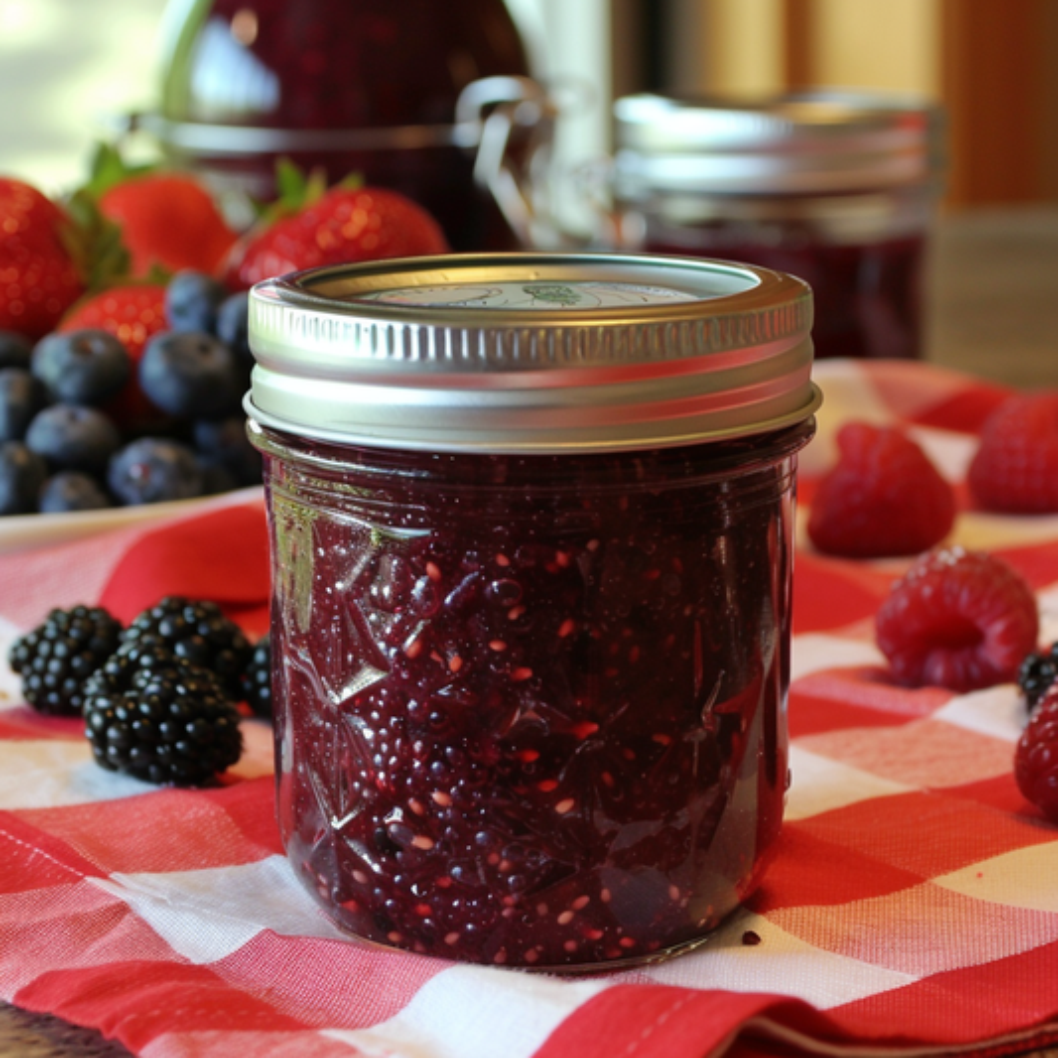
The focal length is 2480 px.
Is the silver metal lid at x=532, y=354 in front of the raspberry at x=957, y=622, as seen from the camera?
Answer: yes
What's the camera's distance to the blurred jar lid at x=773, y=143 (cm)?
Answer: 54.3 cm
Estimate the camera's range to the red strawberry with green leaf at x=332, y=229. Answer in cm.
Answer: 50.1 cm
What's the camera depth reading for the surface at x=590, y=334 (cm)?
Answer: 28.6 cm
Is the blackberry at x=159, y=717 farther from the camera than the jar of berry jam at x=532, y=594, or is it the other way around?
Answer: the blackberry
